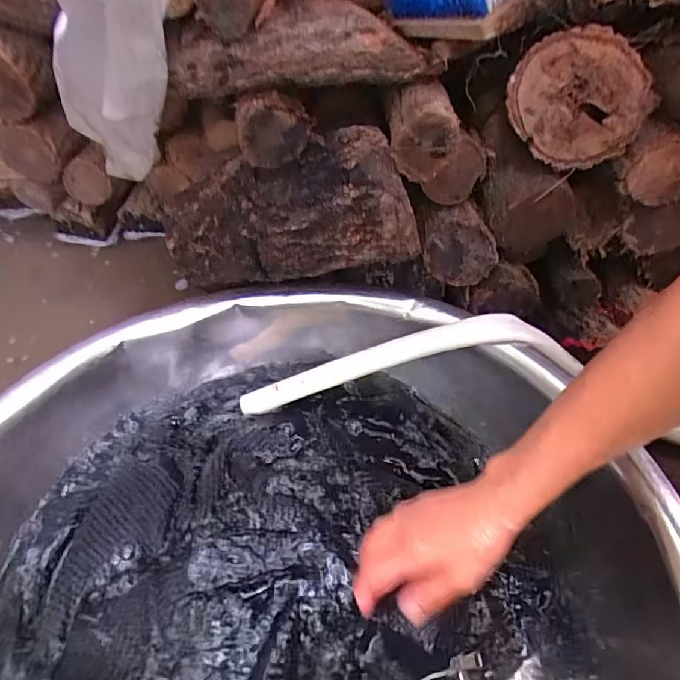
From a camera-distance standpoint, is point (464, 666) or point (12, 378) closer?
point (464, 666)

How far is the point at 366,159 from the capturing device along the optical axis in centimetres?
48.5

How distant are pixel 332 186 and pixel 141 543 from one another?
40.7 cm

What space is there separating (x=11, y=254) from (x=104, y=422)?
1.732 ft

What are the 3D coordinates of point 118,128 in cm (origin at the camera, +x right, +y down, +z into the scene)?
(-22.6, -21.5, 48.8)

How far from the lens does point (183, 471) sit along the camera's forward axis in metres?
0.518

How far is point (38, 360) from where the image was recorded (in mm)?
729

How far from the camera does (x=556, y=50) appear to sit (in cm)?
44.5

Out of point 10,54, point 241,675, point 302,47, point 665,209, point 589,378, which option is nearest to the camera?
point 589,378

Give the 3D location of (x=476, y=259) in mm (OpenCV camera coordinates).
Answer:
(159, -94, 558)

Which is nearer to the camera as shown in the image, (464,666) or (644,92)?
(464,666)

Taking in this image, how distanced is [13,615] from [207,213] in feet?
1.395

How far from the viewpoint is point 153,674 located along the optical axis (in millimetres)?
390

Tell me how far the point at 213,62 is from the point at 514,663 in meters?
0.603

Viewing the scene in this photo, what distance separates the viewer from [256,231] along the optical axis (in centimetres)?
51.0

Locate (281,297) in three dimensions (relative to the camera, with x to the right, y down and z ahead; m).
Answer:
(-0.071, -0.052, 0.583)

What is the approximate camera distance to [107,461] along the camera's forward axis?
531 millimetres

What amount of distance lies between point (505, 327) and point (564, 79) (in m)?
0.242

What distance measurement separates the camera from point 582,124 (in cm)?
47.5

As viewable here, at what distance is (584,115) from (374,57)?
21.4 cm

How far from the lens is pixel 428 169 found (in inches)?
18.62

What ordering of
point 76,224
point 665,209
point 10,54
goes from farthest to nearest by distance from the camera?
point 76,224 → point 10,54 → point 665,209

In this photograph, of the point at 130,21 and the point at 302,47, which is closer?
the point at 130,21
